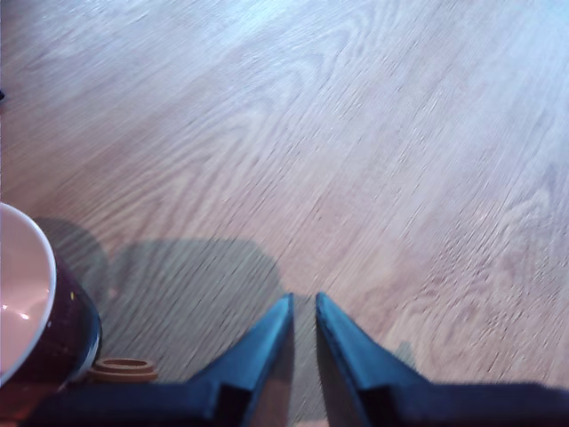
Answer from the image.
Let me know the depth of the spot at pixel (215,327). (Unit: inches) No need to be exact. approx. 9 inches
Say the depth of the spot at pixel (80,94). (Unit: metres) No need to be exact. approx. 0.29 metres
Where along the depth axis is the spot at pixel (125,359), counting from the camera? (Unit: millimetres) approx. 206 millimetres
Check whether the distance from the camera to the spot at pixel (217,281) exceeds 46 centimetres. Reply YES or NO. NO
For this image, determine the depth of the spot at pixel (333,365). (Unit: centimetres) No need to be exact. approx. 10 centimetres
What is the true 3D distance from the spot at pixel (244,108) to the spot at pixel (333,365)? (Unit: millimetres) approx. 238 millimetres
